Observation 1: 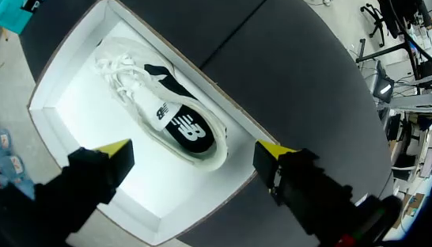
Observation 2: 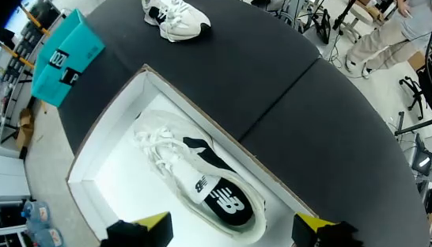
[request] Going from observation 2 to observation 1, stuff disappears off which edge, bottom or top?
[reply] Top.
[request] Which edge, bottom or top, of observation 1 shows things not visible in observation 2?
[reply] Bottom.
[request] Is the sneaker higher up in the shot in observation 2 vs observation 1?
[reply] No.
